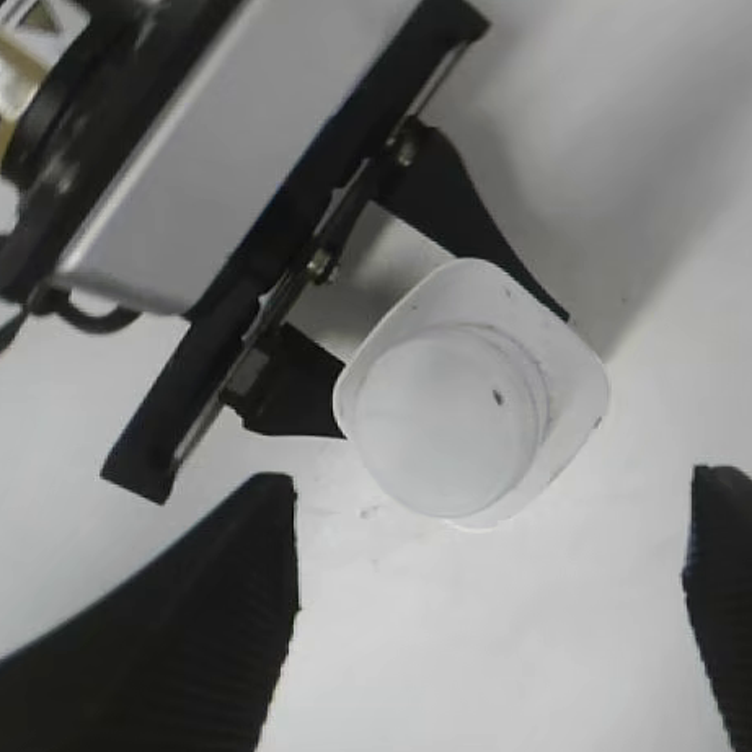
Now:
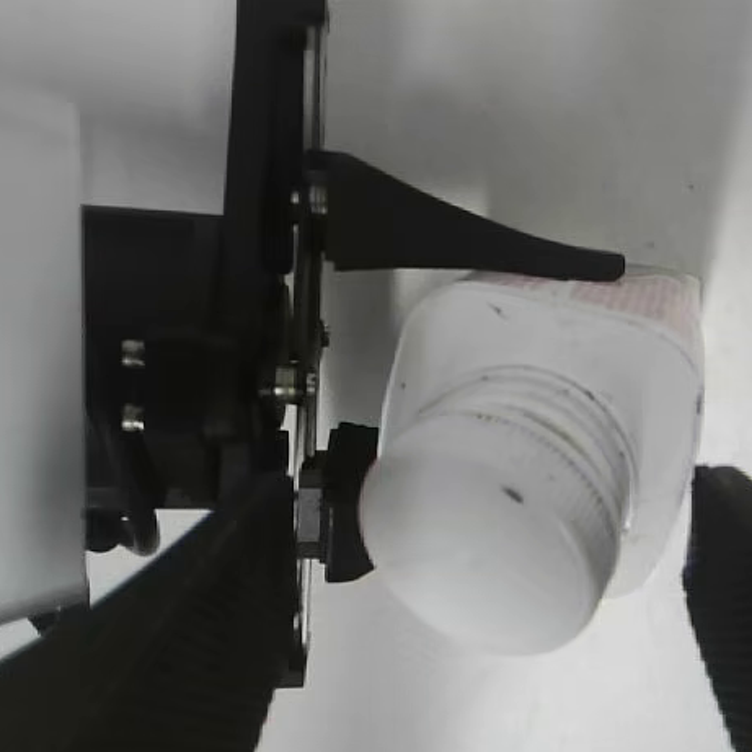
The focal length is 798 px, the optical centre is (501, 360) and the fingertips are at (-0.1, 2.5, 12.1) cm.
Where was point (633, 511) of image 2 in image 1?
[535, 462]
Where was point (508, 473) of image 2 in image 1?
[500, 383]
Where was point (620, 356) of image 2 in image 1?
[569, 363]
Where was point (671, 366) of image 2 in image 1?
[596, 387]
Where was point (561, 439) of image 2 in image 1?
[528, 386]
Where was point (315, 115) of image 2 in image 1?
[429, 95]
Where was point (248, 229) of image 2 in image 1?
[349, 142]
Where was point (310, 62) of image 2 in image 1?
[449, 59]
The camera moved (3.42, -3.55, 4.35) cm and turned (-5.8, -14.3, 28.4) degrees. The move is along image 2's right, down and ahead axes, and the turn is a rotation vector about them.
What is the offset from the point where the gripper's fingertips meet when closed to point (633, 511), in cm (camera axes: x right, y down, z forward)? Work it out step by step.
Match in image 1: (535, 462)
Lens distortion: small
With the camera's turn undone = (535, 462) rotated by (5.8, 14.3, -28.4) degrees = (759, 307)
Shift in y = 307 − 511 = -204 px
Pixels from centre = 307 − 360 = -53 px
Depth = (focal length × move down − pixels from centre × move ahead) / shift = (798 × (-3.55) − (-53) × 4.35) / (-204) = (-2832.9 − (-230.55)) / (-204) = -2602.35 / (-204) = 12.8 cm
Right of the camera = (x − centre x) × depth / focal length = (633 − 501) × 12.8 / 798 = 2.1 cm
Down from the camera = (y − centre y) × depth / focal length = (511 − 360) × 12.8 / 798 = 2.4 cm
From the fingertips = (right, down, depth) − fingertips = (2.1, 2.4, 12.8) − (-0.1, 2.5, 12.1) = (2.2, -0.1, 0.7) cm
Between the fingers? maybe
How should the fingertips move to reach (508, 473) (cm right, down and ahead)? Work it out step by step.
Match in image 1: (500, 383)
Lens distortion: small
With the camera's turn undone = (500, 383) rotated by (5.8, 14.3, -28.4) degrees = (687, 252)
Shift in y = 252 − 473 = -221 px
Pixels from centre = 252 − 360 = -108 px
Depth = (focal length × move down − pixels from centre × move ahead) / shift = (798 × (-3.55) − (-108) × 4.35) / (-221) = (-2832.9 − (-469.8)) / (-221) = -2363.1 / (-221) = 10.7 cm
Right of the camera = (x − centre x) × depth / focal length = (508 − 501) × 10.7 / 798 = 0.1 cm
Down from the camera = (y − centre y) × depth / focal length = (473 − 360) × 10.7 / 798 = 1.5 cm
From the fingertips = (right, down, depth) − fingertips = (0.1, 1.5, 10.7) − (-0.1, 2.5, 12.1) = (0.2, -1.0, -1.4) cm
Between the fingers? maybe
